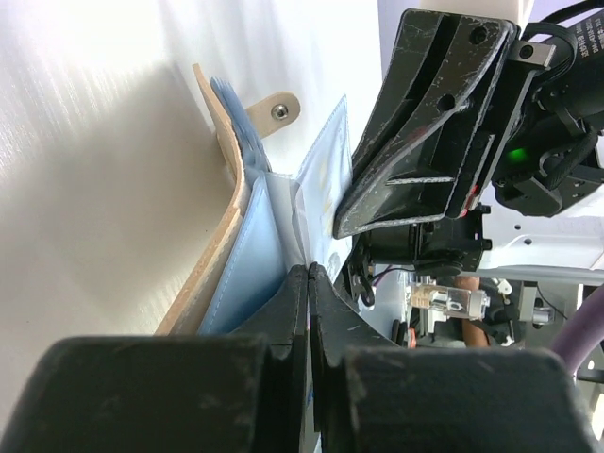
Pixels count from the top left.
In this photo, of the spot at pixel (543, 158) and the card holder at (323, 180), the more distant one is the spot at pixel (543, 158).
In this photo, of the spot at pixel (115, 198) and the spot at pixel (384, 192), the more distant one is the spot at pixel (384, 192).
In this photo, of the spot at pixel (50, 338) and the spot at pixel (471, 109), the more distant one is the spot at pixel (471, 109).
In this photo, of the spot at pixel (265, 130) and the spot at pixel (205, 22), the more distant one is the spot at pixel (265, 130).
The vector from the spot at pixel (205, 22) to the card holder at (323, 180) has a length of eleven centimetres.
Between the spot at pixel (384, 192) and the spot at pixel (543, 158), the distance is sixteen centimetres.
